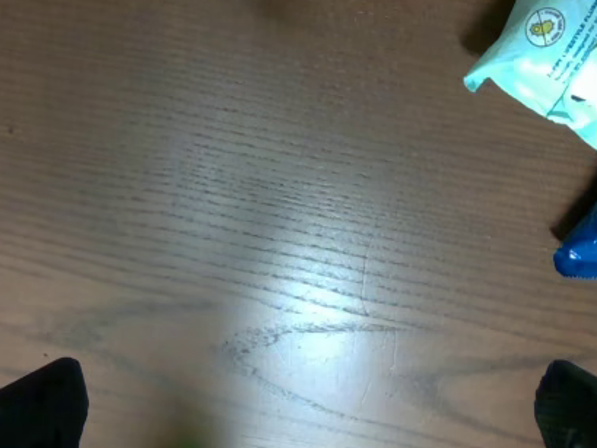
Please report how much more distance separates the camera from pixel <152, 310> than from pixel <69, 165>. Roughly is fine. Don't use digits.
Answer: Four centimetres
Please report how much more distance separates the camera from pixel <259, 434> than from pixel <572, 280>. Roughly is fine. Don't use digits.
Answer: Six centimetres
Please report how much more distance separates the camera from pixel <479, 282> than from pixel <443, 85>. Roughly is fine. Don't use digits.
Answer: Four centimetres
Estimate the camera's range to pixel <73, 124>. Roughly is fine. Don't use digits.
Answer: Twenty-two centimetres
